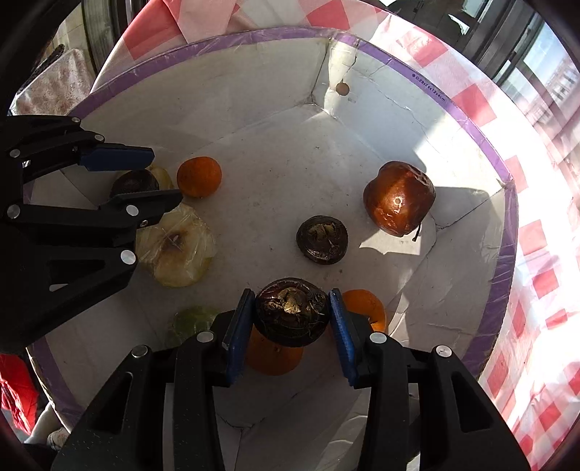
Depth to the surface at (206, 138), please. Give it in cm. 20.6 cm
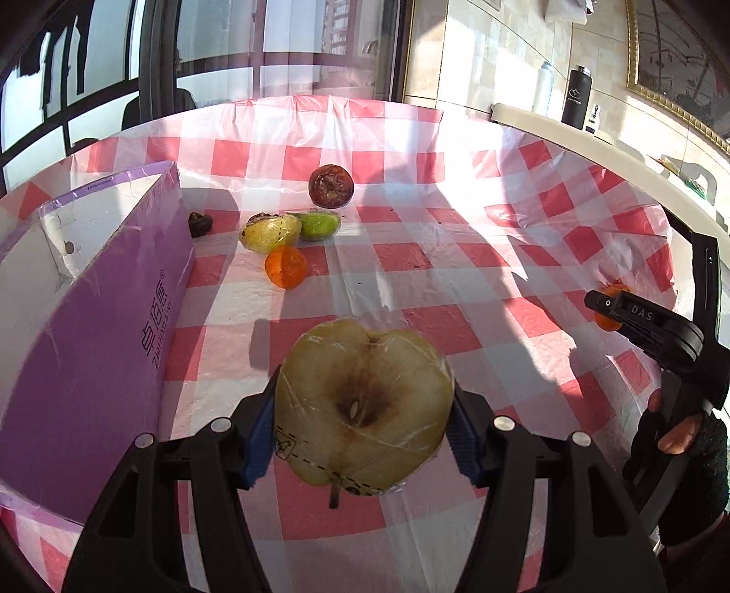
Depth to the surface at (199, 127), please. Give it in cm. 29.2 cm
